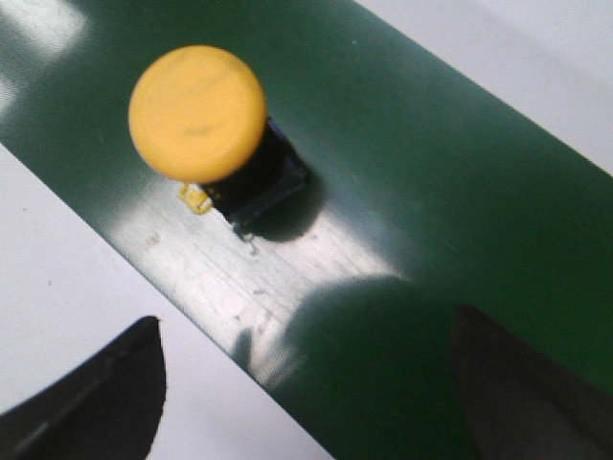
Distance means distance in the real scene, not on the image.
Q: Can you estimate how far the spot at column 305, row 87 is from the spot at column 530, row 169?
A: 9.5 cm
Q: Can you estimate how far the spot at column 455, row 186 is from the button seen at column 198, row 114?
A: 10.9 cm
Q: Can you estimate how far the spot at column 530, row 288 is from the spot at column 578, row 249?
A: 2.3 cm
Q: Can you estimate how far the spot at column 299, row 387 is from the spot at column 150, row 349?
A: 9.0 cm
